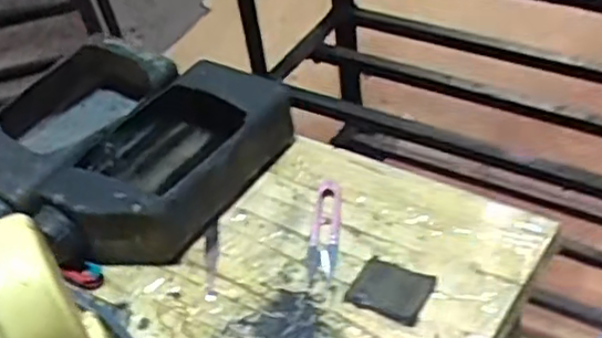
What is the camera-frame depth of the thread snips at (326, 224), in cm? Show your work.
Edge pixels: (330, 181), (320, 274)
Real size parallel to the image plane ~ 7.6 cm
Apparent size = sqrt((330 - 320)**2 + (274 - 181)**2) = 94 px
Focal length ~ 730 px
Distance from the camera = focal length * real size / apparent size = 730 * 7.6 / 94 = 59.0 cm
